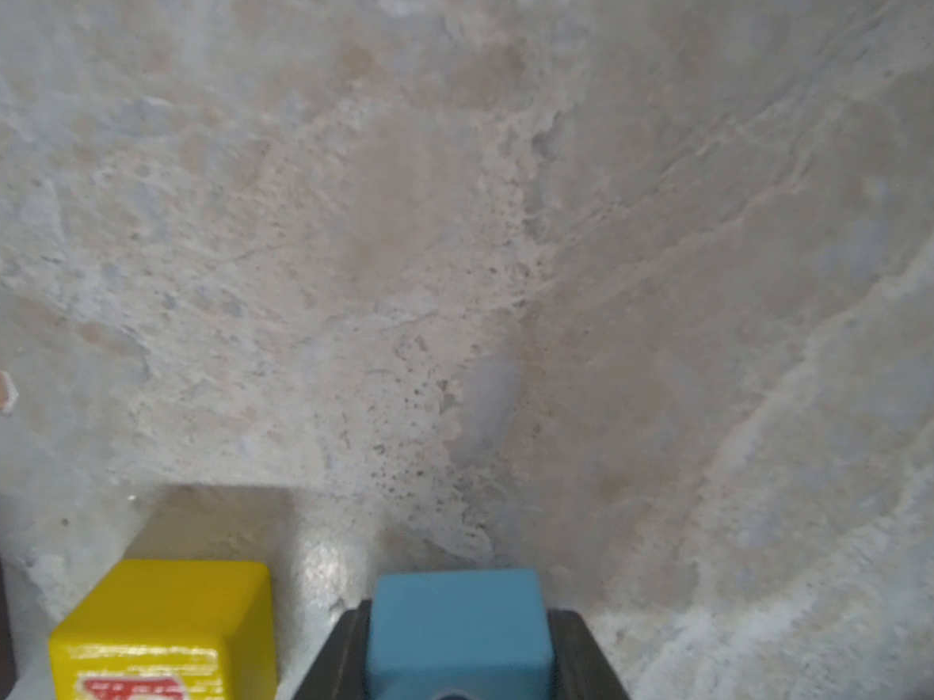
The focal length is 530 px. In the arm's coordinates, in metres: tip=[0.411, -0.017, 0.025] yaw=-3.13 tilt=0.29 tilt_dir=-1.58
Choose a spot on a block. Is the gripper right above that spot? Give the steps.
Block: pixel (455, 659)
Going straight down, the gripper lands at: (462, 636)
Gap right in the image ≈ -0.001 m
Gap up in the image ≈ 0.005 m, after correcting for the viewing angle (in raw pixels, the point is below the landing spot)
Image right, in the arm's axes = (cos(yaw), sin(yaw)) = (cos(-3.13), sin(-3.13)) = (-1.000, -0.012)
Image up, in the arm's axes = (-sin(yaw), cos(yaw)) = (0.012, -1.000)
Move = gap right * image right + gap up * image up = -0.001 * (-1.000, -0.012) + 0.005 * (0.012, -1.000) = (0.001, -0.005) m
New position = tip + move = (0.411, -0.017) + (0.001, -0.005) = (0.412, -0.022) m
Length of the move = sqrt(0.001^2 + (-0.005)^2) = 0.005 m
Lined up (within 0.02 m)? 0.005 < 0.02, so yes
